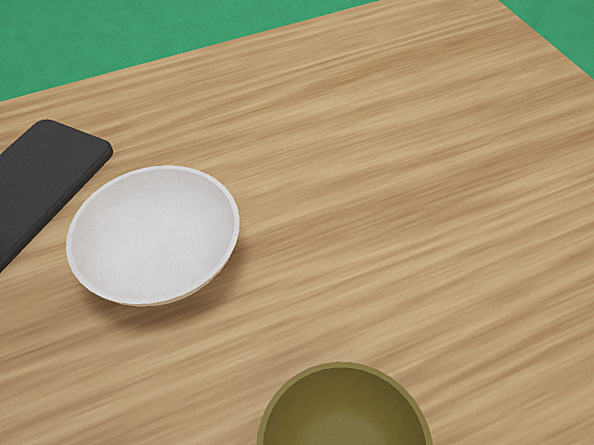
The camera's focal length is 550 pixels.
What's the depth to the bowl seen at (x=153, y=235)?

Looks like 35.3 centimeters.

Find the difference in distance from the camera, pixel (x=553, y=183) versus pixel (x=112, y=398).

Pixel (x=553, y=183) sits 8.4 centimeters further back.

Measure the straight-line distance from pixel (x=553, y=183) to pixel (x=92, y=272).

Roughly 30.5 centimeters.

